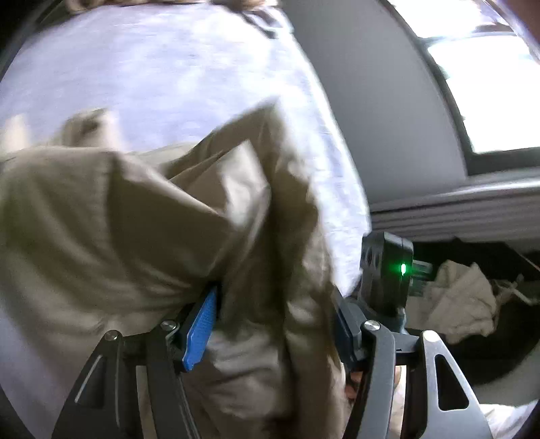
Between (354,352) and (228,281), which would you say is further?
(228,281)

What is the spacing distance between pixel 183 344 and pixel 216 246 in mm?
49

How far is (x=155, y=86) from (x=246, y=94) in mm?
154

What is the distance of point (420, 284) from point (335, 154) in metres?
0.588

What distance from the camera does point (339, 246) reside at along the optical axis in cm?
41.7

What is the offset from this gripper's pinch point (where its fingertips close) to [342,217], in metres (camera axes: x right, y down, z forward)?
(0.158, -0.064, 0.309)

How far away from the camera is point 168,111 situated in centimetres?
22.1

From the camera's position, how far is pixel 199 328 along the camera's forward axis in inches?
3.01

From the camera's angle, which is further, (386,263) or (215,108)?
(215,108)

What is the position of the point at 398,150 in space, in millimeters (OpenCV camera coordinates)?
(547, -345, 734)

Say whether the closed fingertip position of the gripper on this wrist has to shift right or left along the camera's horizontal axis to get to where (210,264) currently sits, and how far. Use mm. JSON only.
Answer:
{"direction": "left", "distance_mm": 31}

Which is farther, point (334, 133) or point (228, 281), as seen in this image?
point (334, 133)

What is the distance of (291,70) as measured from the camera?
398mm

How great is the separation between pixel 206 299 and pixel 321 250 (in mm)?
61

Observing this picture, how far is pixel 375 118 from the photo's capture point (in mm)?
734

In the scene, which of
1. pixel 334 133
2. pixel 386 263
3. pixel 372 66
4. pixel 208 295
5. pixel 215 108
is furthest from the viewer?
pixel 372 66

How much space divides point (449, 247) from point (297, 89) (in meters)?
0.782

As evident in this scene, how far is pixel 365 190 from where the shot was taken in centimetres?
91.2

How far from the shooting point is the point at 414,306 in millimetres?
602

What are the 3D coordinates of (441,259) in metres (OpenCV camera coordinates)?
(0.680, 0.116, 0.625)

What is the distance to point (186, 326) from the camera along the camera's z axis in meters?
0.071

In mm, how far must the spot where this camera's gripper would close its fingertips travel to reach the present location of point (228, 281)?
32

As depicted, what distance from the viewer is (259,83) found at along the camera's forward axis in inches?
12.44

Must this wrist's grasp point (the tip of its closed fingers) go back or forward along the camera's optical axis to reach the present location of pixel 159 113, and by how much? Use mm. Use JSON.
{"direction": "forward", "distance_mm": 83}

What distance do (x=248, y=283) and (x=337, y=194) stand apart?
38.1cm

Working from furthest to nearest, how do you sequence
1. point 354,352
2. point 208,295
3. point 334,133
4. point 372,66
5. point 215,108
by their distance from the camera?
point 372,66, point 334,133, point 215,108, point 208,295, point 354,352

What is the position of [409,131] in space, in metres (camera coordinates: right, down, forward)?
(0.580, -0.415, 0.663)
